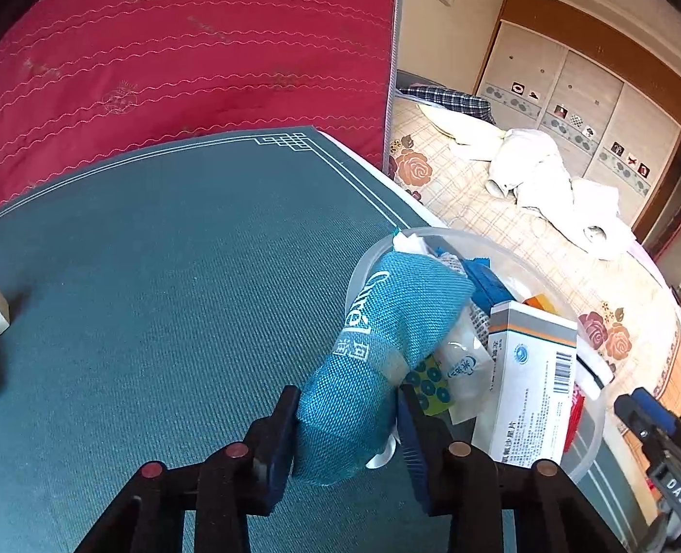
Of the two, the point at (354,500) and the point at (155,299), which one is farther back? Tell me briefly.
The point at (155,299) is more distant.
Is the teal woven pouch at (388,343) less than 5.3 centimetres out from the lens? (yes/no)
no
What is the depth value of the point at (327,411)? (in centimeters) Tell me briefly.
Close to 9.7 centimetres.
How far back from the lens is the point at (590,236)? (in centimeters) Tell me briefly.
71.6 centimetres or so.
What distance separates the point at (451,77) from the camera? (in centimeters) Tell me briefly.
Estimated at 229.4 centimetres.
Estimate the true distance between the point at (590,236) and the point at (299,287). (in centimeters) Tell me briefly.
Roughly 98.8 centimetres.
How far is the point at (299,287) from where the picture was taken? (in centimeters) Tell me briefly.
I'd estimate 21.5 centimetres.
